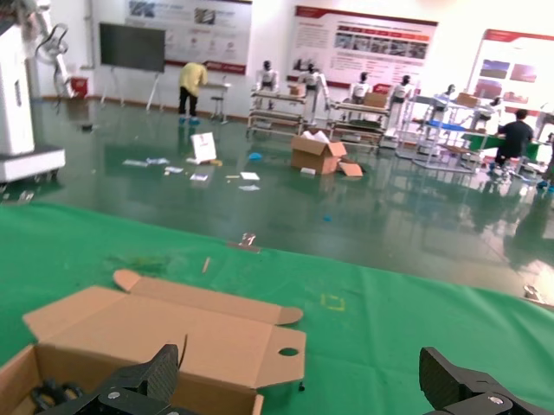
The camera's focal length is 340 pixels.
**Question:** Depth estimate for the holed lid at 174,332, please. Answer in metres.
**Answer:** about 0.43 m

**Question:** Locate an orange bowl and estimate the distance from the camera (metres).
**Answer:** not in frame

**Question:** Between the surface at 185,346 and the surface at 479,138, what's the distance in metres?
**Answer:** about 6.24 m

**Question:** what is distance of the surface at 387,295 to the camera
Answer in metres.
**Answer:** about 0.62 m

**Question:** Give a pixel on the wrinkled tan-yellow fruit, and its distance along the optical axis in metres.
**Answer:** not visible

